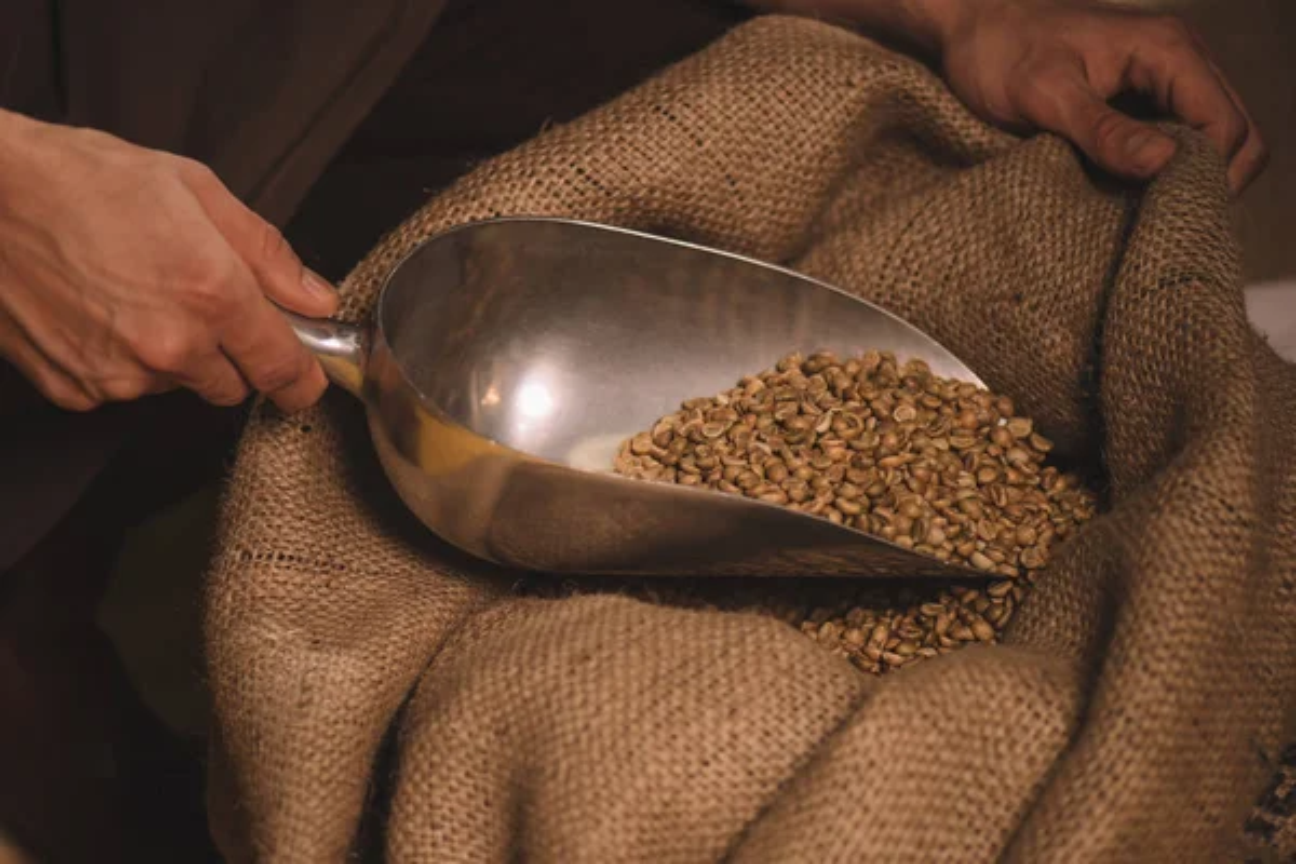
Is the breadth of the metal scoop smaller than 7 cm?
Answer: no
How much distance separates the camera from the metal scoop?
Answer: about 73.7 cm
